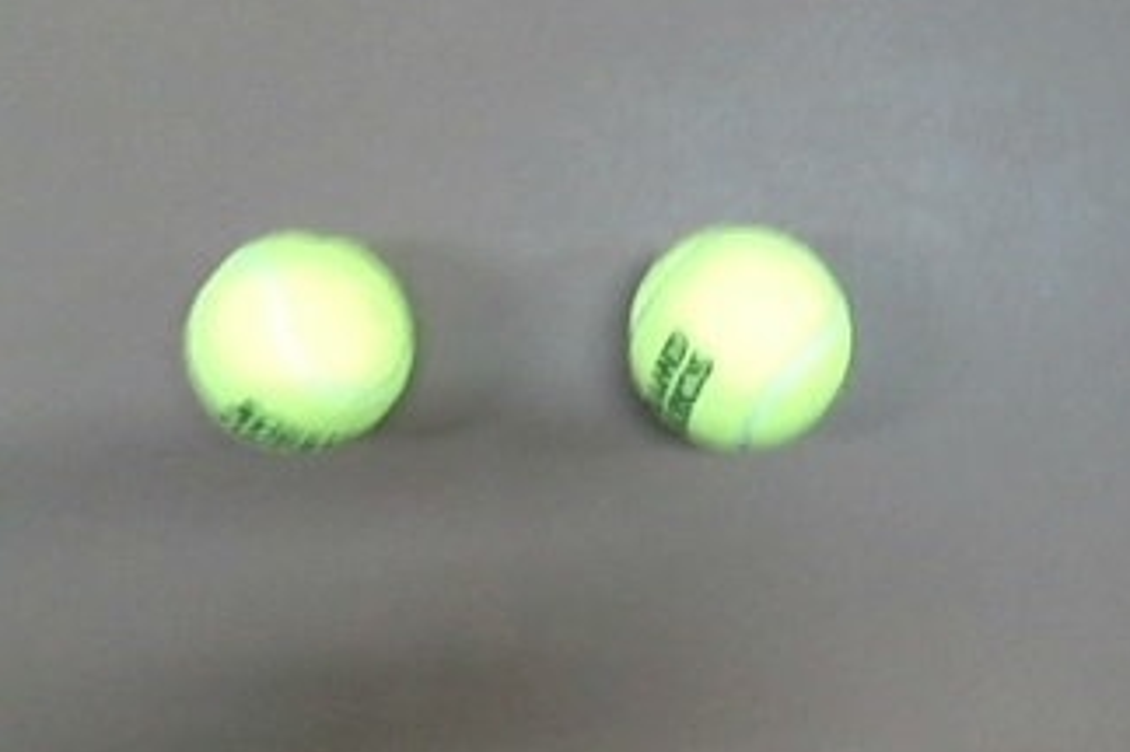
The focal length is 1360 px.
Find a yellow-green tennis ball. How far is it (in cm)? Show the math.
Location: (739, 323)
Edge pixels: (631, 337), (851, 337)
Span in the image = 851 - 631 = 220 px
Physical span ≈ 6.7 cm
Depth = focal length · physical span / span in the image = 1360 · 6.7 / 220 = 41.4 cm
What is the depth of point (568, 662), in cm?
46.8
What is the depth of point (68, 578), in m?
0.465
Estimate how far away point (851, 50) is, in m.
0.445
